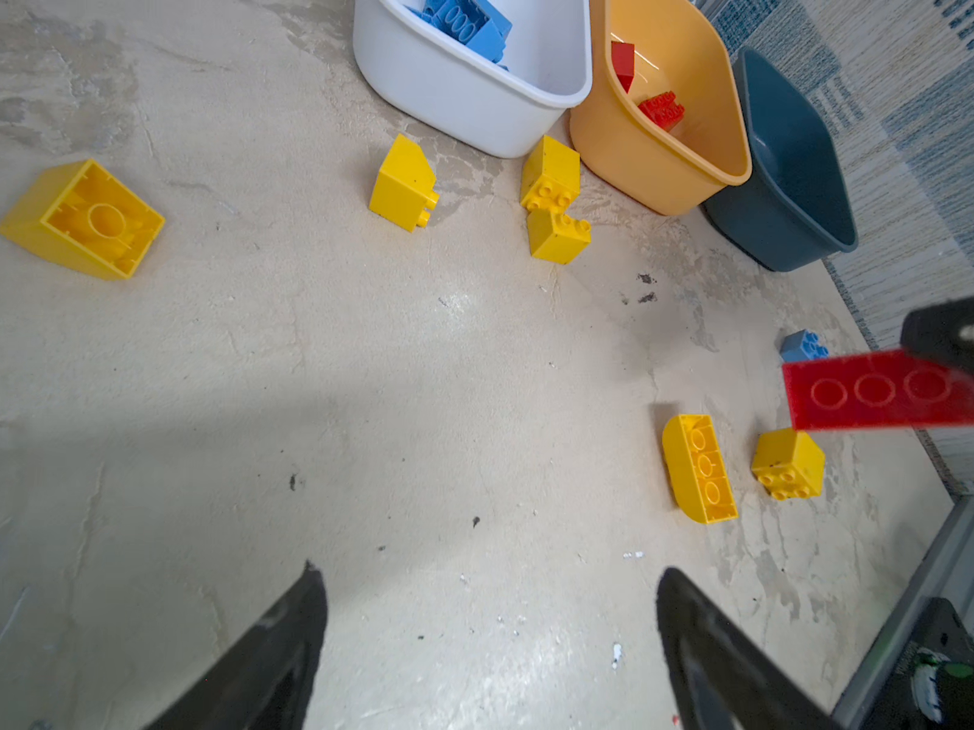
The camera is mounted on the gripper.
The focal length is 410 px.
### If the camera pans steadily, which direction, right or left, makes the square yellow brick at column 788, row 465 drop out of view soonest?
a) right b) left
b

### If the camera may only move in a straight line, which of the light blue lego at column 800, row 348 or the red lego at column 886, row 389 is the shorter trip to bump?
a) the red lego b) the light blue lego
a

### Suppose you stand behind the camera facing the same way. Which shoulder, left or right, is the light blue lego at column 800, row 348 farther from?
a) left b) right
a

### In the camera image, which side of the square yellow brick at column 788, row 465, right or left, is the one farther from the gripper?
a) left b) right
b

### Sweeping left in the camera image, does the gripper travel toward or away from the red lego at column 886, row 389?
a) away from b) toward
a

